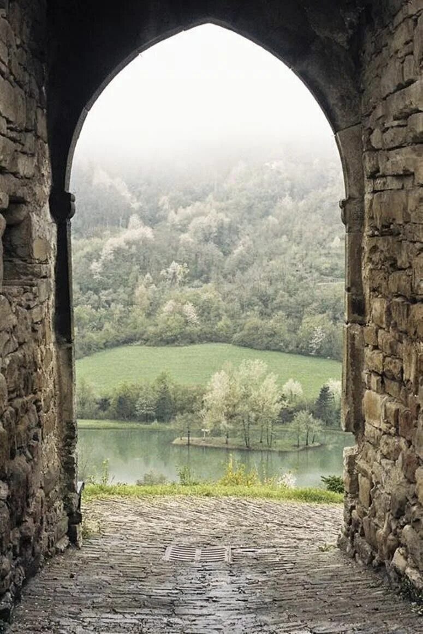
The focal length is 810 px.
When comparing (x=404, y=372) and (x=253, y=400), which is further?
(x=253, y=400)

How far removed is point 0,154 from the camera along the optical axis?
12.8 feet

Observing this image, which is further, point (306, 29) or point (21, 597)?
point (306, 29)

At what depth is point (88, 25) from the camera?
5953 millimetres

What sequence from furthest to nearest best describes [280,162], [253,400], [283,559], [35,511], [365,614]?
[280,162] → [253,400] → [283,559] → [35,511] → [365,614]

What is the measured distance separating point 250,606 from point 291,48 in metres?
3.92

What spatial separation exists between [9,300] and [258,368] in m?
14.0

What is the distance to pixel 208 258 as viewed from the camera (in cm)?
2064

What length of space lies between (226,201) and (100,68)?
15838mm

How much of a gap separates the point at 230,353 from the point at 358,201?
13.2 metres

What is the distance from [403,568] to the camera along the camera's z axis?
14.5 ft

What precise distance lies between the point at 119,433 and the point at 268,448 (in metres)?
3.20

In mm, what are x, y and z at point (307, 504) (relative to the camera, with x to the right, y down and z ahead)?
(1017, 1988, 8625)

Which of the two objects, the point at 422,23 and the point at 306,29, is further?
the point at 306,29

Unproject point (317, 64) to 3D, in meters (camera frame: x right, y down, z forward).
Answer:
(0.78, -1.85, 5.96)

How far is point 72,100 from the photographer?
596 cm

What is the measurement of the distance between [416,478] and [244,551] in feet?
7.30

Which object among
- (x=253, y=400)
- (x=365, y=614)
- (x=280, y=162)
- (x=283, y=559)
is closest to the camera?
(x=365, y=614)

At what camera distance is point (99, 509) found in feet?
26.1

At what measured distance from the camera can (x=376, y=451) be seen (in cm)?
517

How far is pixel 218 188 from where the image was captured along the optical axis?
72.2ft

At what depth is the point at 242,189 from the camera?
2178cm

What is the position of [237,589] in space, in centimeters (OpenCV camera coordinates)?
(15, 165, 492)
